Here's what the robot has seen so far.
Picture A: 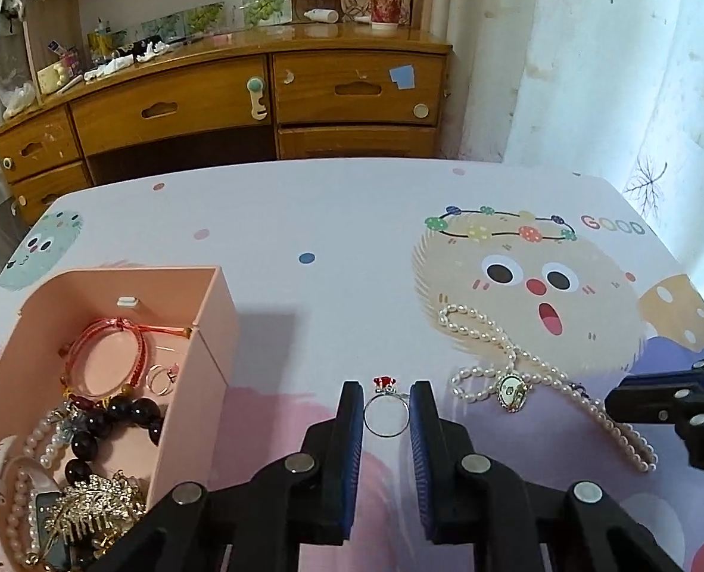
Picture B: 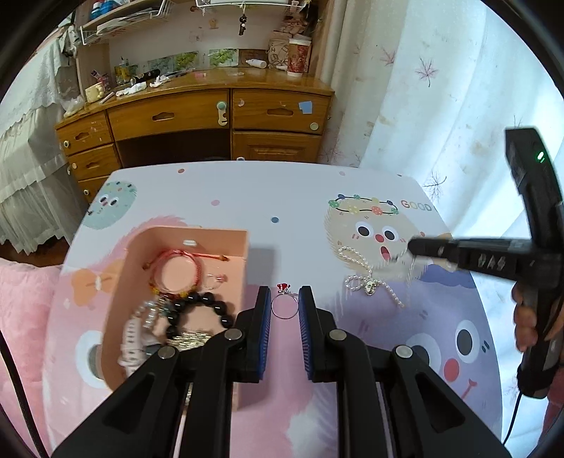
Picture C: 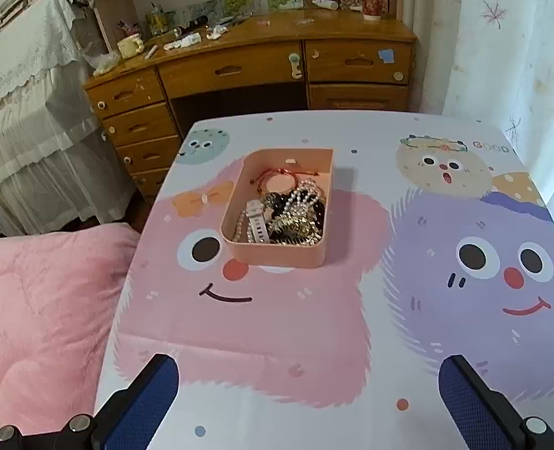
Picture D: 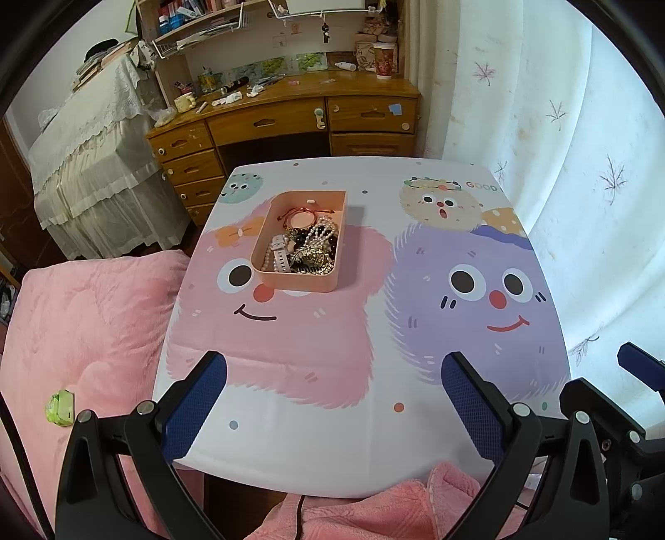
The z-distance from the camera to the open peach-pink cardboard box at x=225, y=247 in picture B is 23.2 cm.
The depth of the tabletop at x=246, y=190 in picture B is 32.4 cm.
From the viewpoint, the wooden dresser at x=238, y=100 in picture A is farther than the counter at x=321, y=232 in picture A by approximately 37.9 cm.
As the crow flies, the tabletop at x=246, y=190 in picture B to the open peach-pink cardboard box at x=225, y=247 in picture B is 12.4 cm.
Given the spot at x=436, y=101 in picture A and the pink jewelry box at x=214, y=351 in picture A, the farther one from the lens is the spot at x=436, y=101 in picture A.
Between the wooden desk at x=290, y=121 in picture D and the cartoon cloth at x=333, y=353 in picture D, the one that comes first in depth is the cartoon cloth.
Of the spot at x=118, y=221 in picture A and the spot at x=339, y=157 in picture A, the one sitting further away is the spot at x=339, y=157 in picture A.
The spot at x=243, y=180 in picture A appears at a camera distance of 31.8 cm.
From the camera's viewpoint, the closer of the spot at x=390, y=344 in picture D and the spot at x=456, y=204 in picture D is the spot at x=390, y=344 in picture D.
